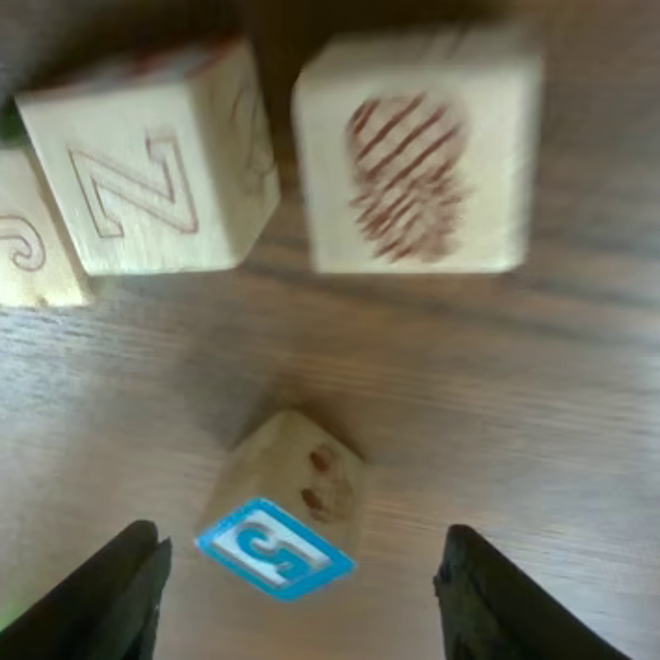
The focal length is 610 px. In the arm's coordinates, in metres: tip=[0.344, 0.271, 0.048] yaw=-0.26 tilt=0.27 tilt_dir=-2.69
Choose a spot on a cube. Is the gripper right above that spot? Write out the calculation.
Cube: at (151, 131)
Where the gripper would land: (349, 350)
Gap right in the picture ≈ -0.027 m
Gap up in the picture ≈ 0.058 m
Picture right, in the arm's axes = (cos(yaw), sin(yaw)) = (cos(-0.26), sin(-0.26)) = (0.966, -0.257)
Picture up, in the arm's axes = (-sin(yaw), cos(yaw)) = (0.257, 0.966)
Move = gap right * picture right + gap up * picture up = -0.027 * (0.966, -0.257) + 0.058 * (0.257, 0.966) = (-0.011, 0.063) m
Goal = tip + move = (0.344, 0.271) + (-0.011, 0.063) = (0.333, 0.334) m
Distance to move = sqrt((-0.011)^2 + 0.063^2) = 0.064 m
Lined up (within 0.02 m)? 0.064 >= 0.02, so no
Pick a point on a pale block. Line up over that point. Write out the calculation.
Pale block: at (279, 523)
Where the gripper would land: (349, 350)
Gap right in the picture ≈ -0.009 m
Gap up in the picture ≈ -0.027 m
Picture right, in the arm's axes = (cos(yaw), sin(yaw)) = (cos(-0.26), sin(-0.26)) = (0.966, -0.257)
Picture up, in the arm's axes = (-sin(yaw), cos(yaw)) = (0.257, 0.966)
Move = gap right * picture right + gap up * picture up = -0.009 * (0.966, -0.257) + (-0.027) * (0.257, 0.966) = (-0.016, -0.024) m
Goal = tip + move = (0.344, 0.271) + (-0.016, -0.024) = (0.328, 0.247) m
Distance to move = sqrt((-0.016)^2 + (-0.024)^2) = 0.029 m
Lined up before moving (within 0.02 m)? 0.029 >= 0.02, so no
